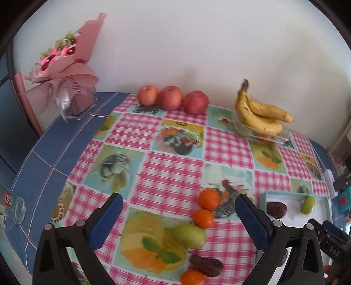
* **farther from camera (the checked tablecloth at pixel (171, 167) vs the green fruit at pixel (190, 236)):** The checked tablecloth
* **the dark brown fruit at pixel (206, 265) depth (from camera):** 14.4 centimetres
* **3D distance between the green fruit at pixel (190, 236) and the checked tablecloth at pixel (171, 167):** 14.8 centimetres
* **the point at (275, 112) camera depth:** 30.1 centimetres
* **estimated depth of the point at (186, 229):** 17.6 centimetres
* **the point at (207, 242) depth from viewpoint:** 19.0 centimetres
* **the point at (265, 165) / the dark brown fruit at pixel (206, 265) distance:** 26.7 centimetres
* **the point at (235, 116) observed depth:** 33.8 centimetres
